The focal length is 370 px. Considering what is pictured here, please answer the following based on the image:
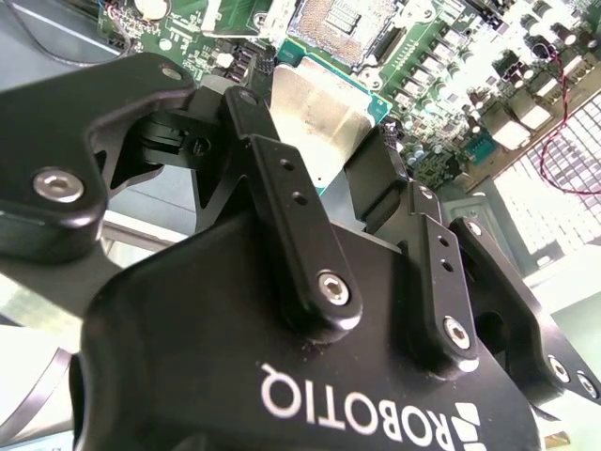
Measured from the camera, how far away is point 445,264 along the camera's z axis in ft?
0.330

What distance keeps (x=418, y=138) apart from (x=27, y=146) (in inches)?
11.41

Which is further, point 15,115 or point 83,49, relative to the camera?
point 83,49

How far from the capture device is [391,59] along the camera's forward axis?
0.260 m

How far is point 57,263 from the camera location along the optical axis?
0.066 m

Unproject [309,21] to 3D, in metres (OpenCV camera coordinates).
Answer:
(0.007, -0.131, 0.240)

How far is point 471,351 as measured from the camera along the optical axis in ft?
0.259

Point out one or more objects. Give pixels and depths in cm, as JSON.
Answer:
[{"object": "cpu", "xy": [318, 114], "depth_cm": 14.8}]

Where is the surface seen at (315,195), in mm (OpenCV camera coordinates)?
(4, -7, 91)

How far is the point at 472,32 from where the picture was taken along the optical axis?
0.246 metres

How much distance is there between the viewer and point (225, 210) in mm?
106

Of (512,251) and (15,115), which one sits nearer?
(15,115)

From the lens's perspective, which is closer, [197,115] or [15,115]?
[15,115]

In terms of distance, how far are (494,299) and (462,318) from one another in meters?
0.040

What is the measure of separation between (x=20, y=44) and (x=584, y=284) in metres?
0.611

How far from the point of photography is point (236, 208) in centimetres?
10.1

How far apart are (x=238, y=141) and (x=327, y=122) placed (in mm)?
58

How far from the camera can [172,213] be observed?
192 millimetres
